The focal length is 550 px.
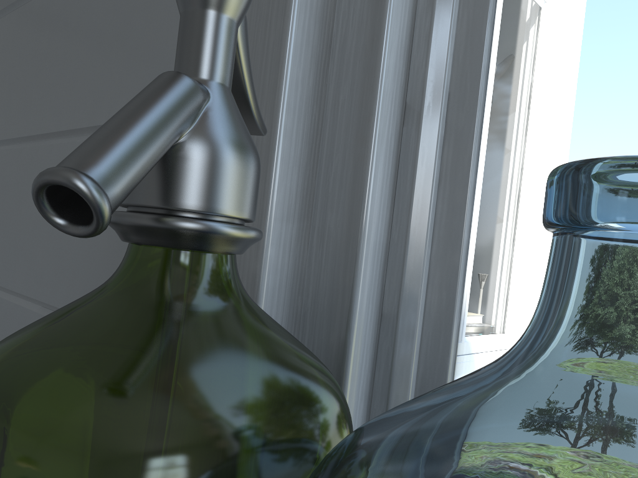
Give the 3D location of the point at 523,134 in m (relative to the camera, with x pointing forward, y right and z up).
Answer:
(0.27, 0.10, 0.06)

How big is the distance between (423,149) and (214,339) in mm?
3296

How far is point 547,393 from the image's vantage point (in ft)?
21.0

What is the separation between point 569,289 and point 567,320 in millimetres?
549

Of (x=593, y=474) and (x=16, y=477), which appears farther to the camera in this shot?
(x=593, y=474)

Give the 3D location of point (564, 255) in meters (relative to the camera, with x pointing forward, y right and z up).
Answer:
(2.36, 1.05, -0.03)

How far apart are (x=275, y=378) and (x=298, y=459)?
55 centimetres

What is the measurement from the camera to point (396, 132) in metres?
0.28

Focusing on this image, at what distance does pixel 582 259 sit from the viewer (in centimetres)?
685

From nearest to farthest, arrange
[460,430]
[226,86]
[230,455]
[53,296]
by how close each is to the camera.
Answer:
[226,86], [53,296], [230,455], [460,430]

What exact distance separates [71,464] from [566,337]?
18.8 feet

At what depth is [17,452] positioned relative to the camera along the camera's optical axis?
10.1 ft

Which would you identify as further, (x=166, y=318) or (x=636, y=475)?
(x=636, y=475)

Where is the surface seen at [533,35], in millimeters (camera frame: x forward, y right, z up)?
(269, 105, 104)

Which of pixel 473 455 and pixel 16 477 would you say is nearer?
pixel 16 477

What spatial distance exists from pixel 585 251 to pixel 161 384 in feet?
17.3

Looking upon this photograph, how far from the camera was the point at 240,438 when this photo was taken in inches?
152

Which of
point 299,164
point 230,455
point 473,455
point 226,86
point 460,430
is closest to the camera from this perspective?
point 226,86

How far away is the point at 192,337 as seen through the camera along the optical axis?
3.49 m

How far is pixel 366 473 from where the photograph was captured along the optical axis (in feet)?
20.2

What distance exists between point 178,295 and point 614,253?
5564mm

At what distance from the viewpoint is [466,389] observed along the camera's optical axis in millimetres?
2189

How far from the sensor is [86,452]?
11.6ft
